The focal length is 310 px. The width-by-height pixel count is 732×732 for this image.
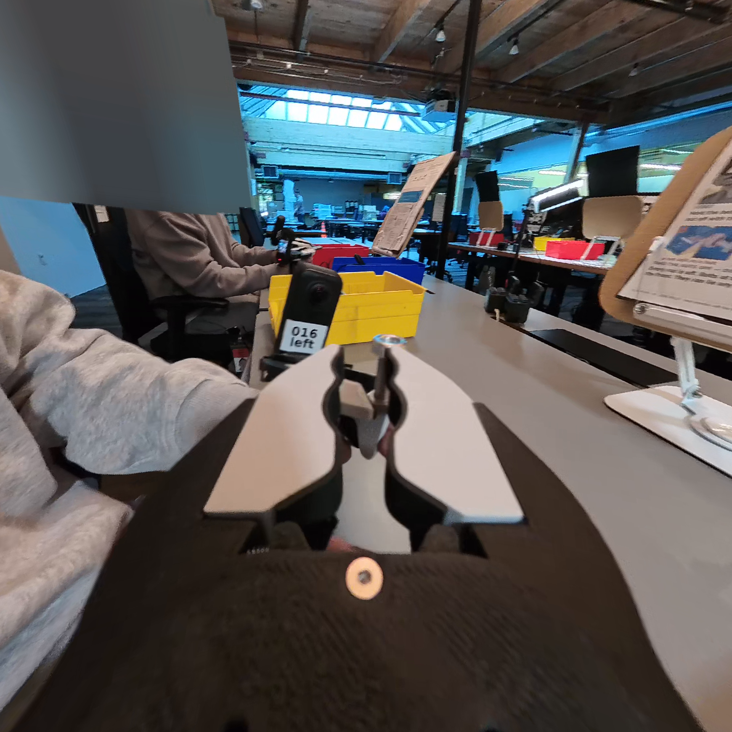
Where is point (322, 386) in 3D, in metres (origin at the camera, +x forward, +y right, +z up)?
(0.101, -0.014, -0.007)

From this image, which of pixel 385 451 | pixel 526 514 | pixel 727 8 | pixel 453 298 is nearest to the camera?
pixel 526 514

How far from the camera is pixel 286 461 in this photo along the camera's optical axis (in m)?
0.075

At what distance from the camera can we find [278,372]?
8.24 inches

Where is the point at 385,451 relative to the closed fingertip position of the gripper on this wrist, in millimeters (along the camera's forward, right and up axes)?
(68, 14, -67)

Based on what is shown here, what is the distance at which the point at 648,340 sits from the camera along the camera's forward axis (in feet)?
5.994

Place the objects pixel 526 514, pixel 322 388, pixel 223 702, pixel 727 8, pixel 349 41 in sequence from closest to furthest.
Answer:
pixel 223 702 → pixel 526 514 → pixel 322 388 → pixel 727 8 → pixel 349 41

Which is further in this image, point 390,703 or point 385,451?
point 385,451

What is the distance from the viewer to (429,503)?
0.219ft

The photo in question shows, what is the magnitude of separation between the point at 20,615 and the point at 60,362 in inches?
8.71

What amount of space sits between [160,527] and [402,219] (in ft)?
4.903

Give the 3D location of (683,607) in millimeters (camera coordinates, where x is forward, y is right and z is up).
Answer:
(207, 215, -163)

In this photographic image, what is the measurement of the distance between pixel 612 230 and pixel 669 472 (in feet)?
6.675

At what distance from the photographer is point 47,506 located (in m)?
0.268

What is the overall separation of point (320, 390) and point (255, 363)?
0.463m

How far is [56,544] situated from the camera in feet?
0.712

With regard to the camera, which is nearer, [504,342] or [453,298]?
[504,342]

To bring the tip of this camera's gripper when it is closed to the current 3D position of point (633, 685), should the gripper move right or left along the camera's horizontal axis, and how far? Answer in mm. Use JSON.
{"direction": "right", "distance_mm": 38}

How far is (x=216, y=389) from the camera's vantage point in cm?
28.9

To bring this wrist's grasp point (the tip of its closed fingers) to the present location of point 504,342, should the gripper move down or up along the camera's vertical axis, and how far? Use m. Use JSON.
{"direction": "up", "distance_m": 0.041}

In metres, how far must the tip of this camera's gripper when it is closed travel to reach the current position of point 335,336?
0.451

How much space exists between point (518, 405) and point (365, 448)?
0.982 feet

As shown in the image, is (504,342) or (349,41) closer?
(504,342)

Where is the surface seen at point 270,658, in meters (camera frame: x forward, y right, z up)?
(0.042, -0.013, -0.040)

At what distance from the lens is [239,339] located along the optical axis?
1098 mm

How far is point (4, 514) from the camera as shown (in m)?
0.229

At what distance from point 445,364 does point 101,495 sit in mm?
480
